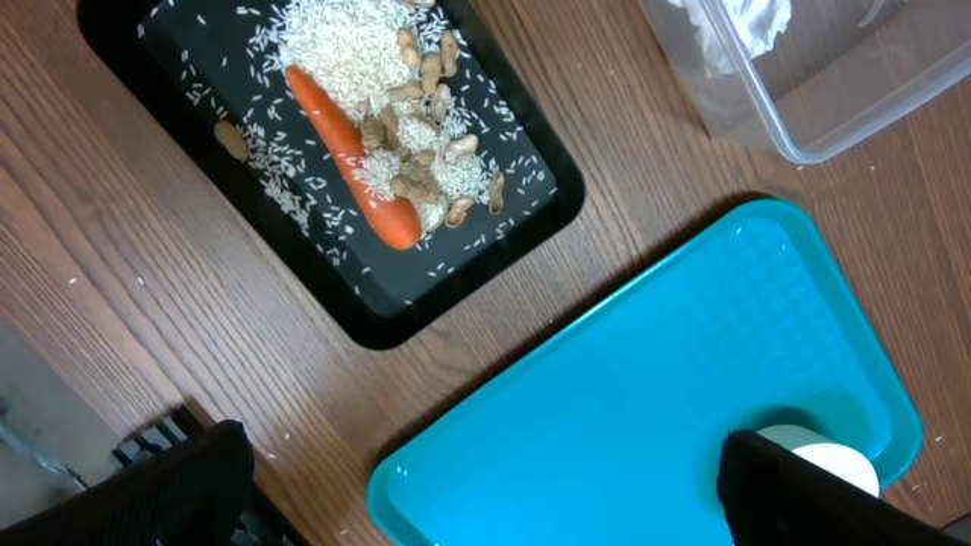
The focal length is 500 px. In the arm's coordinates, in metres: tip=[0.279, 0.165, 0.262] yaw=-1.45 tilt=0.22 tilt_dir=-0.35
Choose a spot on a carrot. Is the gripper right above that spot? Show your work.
Carrot: at (392, 214)
Spot straight below the gripper: (448, 226)
Gap right in the image ≈ -0.037 m
Gap up in the image ≈ 0.011 m
Image right, in the arm's axes = (cos(yaw), sin(yaw)) = (cos(-1.45), sin(-1.45)) = (0.121, -0.993)
Image up, in the arm's axes = (-sin(yaw), cos(yaw)) = (0.993, 0.121)
Move = gap right * image right + gap up * image up = -0.037 * (0.121, -0.993) + 0.011 * (0.993, 0.121) = (0.006, 0.038) m
Goal = tip + move = (0.279, 0.165) + (0.006, 0.038) = (0.285, 0.203) m
Distance to move = sqrt(0.006^2 + 0.038^2) = 0.038 m
Lined up (within 0.02 m)? 0.038 >= 0.02, so no
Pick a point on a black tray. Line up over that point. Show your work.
Black tray: at (386, 290)
Spot straight below the gripper: (448, 226)
Gap right in the image ≈ -0.045 m
Gap up in the image ≈ -0.049 m
Image right, in the arm's axes = (cos(yaw), sin(yaw)) = (cos(-1.45), sin(-1.45)) = (0.121, -0.993)
Image up, in the arm's axes = (-sin(yaw), cos(yaw)) = (0.993, 0.121)
Move = gap right * image right + gap up * image up = -0.045 * (0.121, -0.993) + (-0.049) * (0.993, 0.121) = (-0.054, 0.039) m
Goal = tip + move = (0.279, 0.165) + (-0.054, 0.039) = (0.225, 0.204) m
Distance to move = sqrt((-0.054)^2 + 0.039^2) = 0.067 m
Lined up before moving (within 0.02 m)? 0.067 >= 0.02, so no
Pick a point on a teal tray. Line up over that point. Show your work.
Teal tray: at (730, 346)
Spot straight below the gripper: (448, 226)
Gap right in the image ≈ 0.229 m
Gap up in the image ≈ -0.099 m
Image right, in the arm's axes = (cos(yaw), sin(yaw)) = (cos(-1.45), sin(-1.45)) = (0.121, -0.993)
Image up, in the arm's axes = (-sin(yaw), cos(yaw)) = (0.993, 0.121)
Move = gap right * image right + gap up * image up = 0.229 * (0.121, -0.993) + (-0.099) * (0.993, 0.121) = (-0.071, -0.239) m
Goal = tip + move = (0.279, 0.165) + (-0.071, -0.239) = (0.208, -0.074) m
Distance to move = sqrt((-0.071)^2 + (-0.239)^2) = 0.249 m
Lined up before moving (within 0.02 m)? 0.249 >= 0.02, so no
